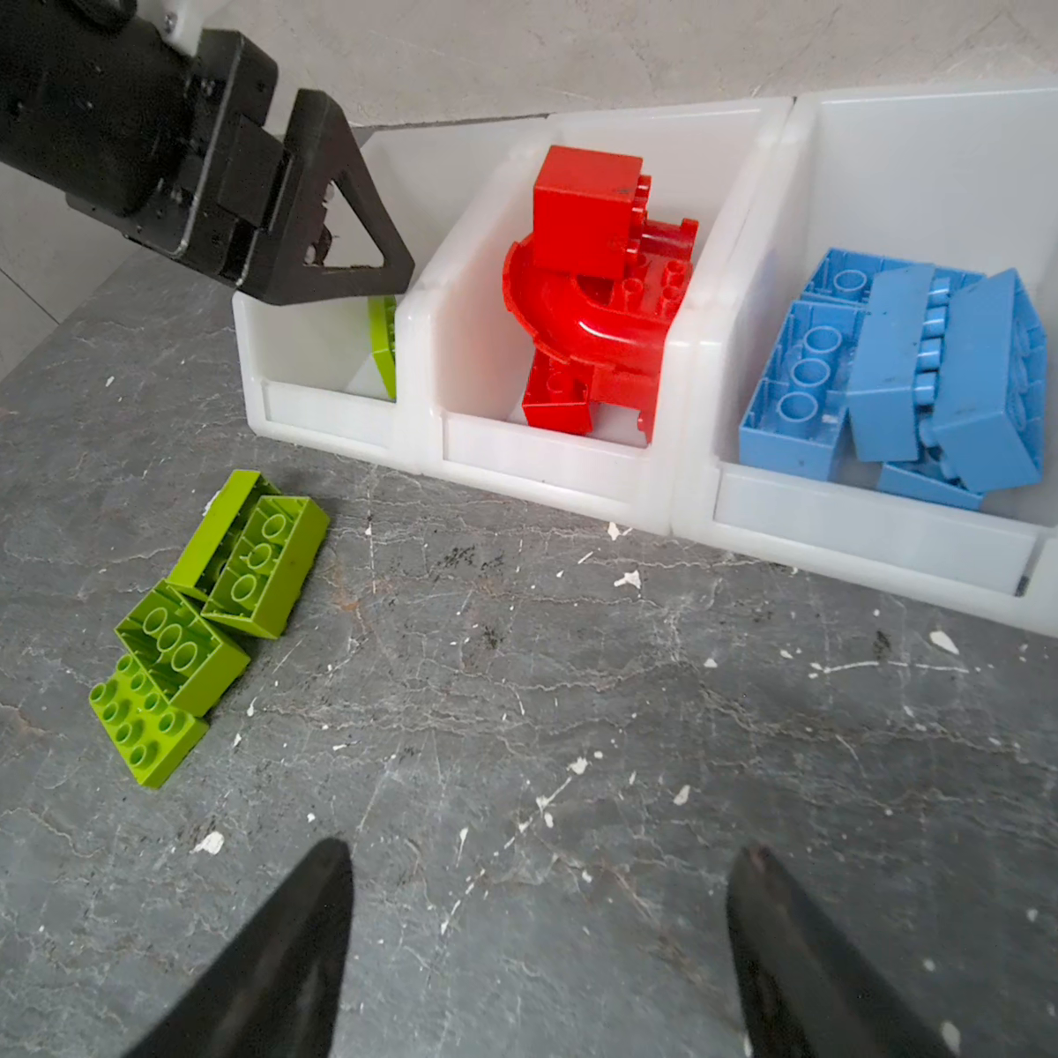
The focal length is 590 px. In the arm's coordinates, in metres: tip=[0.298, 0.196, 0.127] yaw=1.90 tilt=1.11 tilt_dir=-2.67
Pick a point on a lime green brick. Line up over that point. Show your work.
Lime green brick: pixel (187, 655)
Going straight down, the gripper lands at: (639, 921)
Gap right in the image ≈ -0.196 m
Gap up in the image ≈ 0.102 m
Image right, in the arm's axes = (cos(yaw), sin(yaw)) = (cos(1.90), sin(1.90)) = (-0.323, 0.946)
Image up, in the arm's axes = (-sin(yaw), cos(yaw)) = (-0.946, -0.323)
Move = gap right × image right + gap up × image up = -0.196 × (-0.323, 0.946) + 0.102 × (-0.946, -0.323) = (-0.033, -0.218) m
New position = tip + move = (0.298, 0.196) + (-0.033, -0.218) = (0.265, -0.022) m
Distance to move = √((-0.033)² + (-0.218)²) = 0.220 m
Already lined up (within 0.02 m)? 0.220 ≥ 0.02, so no
